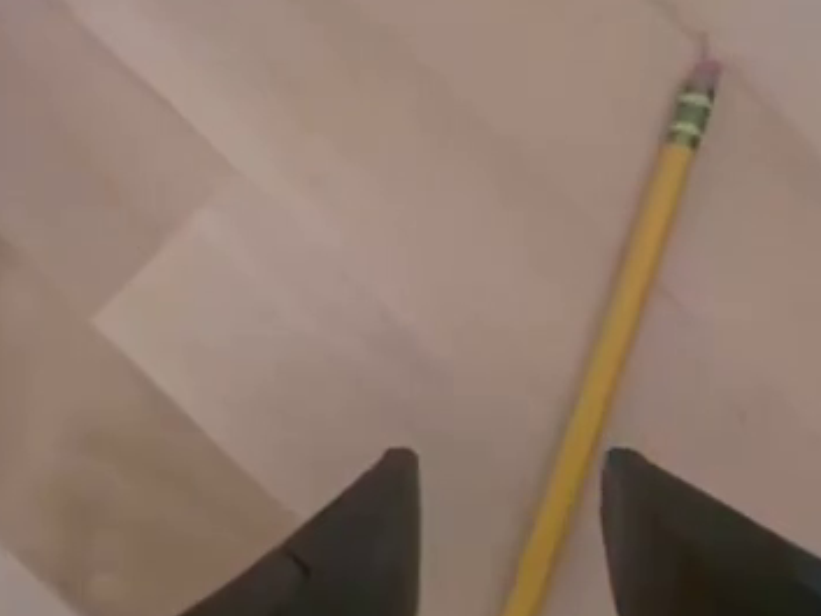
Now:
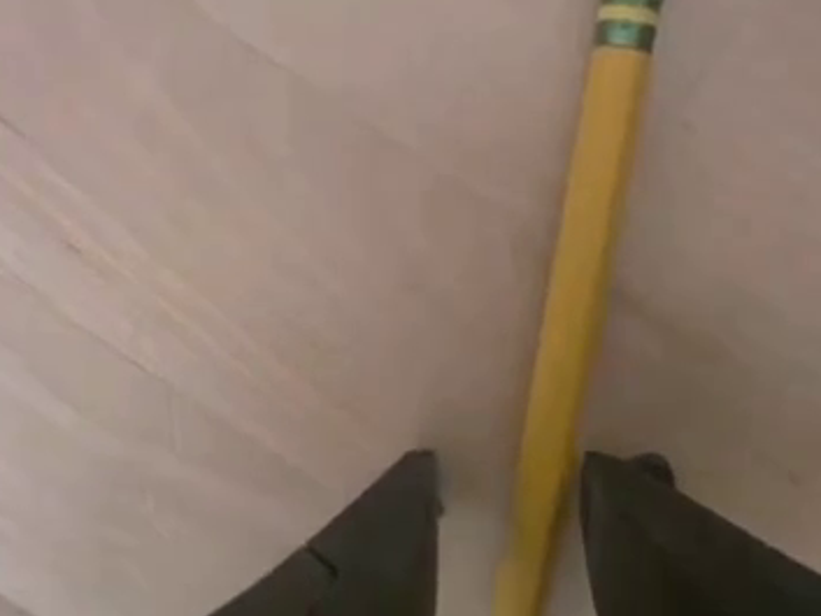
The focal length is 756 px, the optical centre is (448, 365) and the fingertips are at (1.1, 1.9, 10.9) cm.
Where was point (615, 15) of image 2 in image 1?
[680, 127]
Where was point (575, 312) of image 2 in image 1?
[624, 322]
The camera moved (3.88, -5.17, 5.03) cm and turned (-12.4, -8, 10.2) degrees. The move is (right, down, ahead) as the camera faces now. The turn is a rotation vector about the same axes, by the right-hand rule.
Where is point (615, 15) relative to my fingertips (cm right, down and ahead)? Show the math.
Same point in image 1: (680, 127)
Lens distortion: small
Corrected for the turn = (680, 127) rotated by (12.4, 8, -10.2) degrees = (764, -145)
Shift in y = -145 - 15 = -160 px
Pixels from centre = -145 - 365 = -510 px
Depth = (focal length × move down - pixels from centre × move ahead) / shift = (756 × (-5.17) - (-510) × 5.03) / (-160) = (-3908.52 - (-2565.3)) / (-160) = -1343.22 / (-160) = 8.4 cm
Right of the camera = (x - centre x) × depth / focal length = (615 - 448) × 8.4 / 756 = 1.9 cm
Down from the camera = (y - centre y) × depth / focal length = (15 - 365) × 8.4 / 756 = -3.9 cm
From the fingertips = (right, down, depth) - fingertips = (1.9, -3.9, 8.4) - (1.1, 1.9, 10.9) = (0.8, -5.8, -2.5) cm
Between the fingers? no
